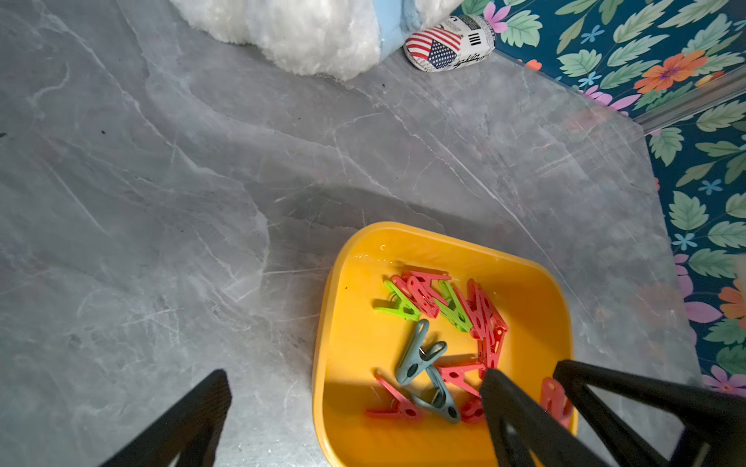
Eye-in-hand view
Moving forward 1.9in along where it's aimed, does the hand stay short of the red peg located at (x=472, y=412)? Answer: Yep
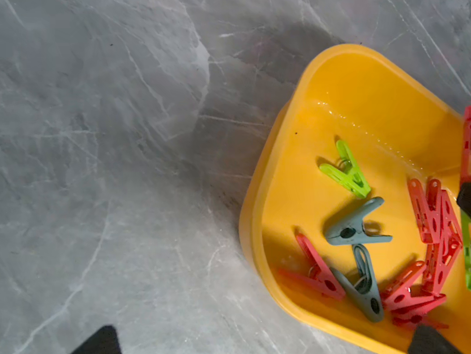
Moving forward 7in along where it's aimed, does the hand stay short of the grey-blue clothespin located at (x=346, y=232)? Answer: Nope
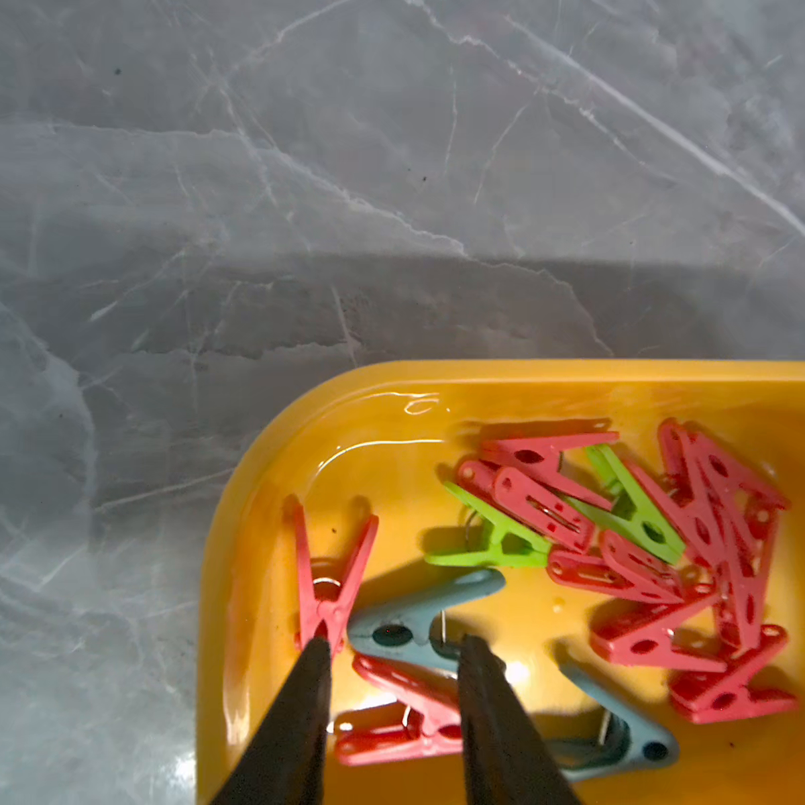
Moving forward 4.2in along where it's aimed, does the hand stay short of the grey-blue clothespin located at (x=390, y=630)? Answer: Nope
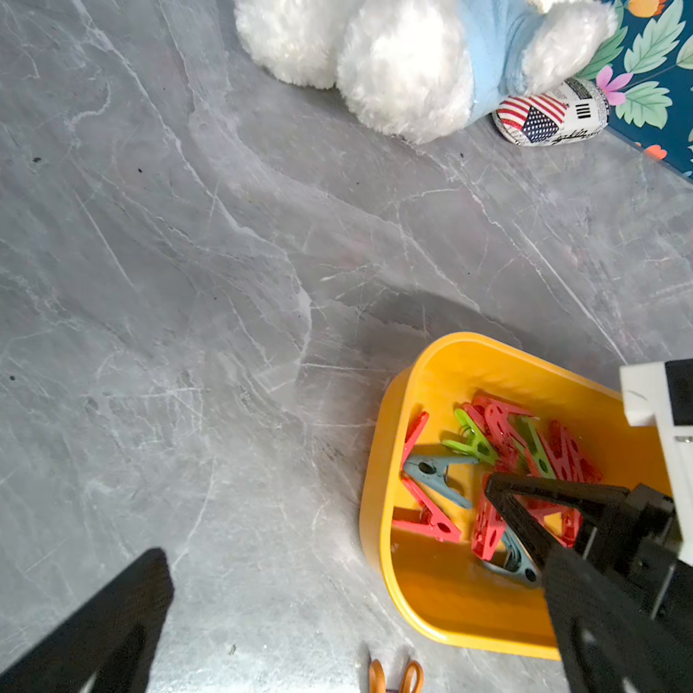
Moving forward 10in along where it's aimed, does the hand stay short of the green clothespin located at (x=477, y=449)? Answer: Nope
